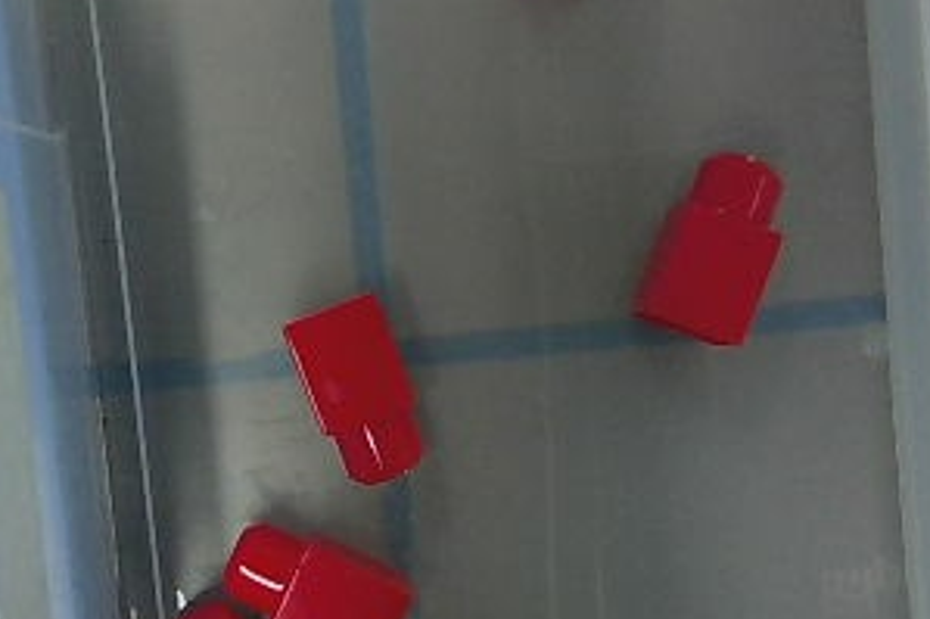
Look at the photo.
What's the span of the block seen at column 353, row 384 along its longest direction?
Answer: 0.058 m
Tell me the width of the block seen at column 353, row 384 in the real world.
Answer: 0.033 m
Looking at this photo, what's the depth of the block seen at column 353, row 384?
Answer: 0.443 m
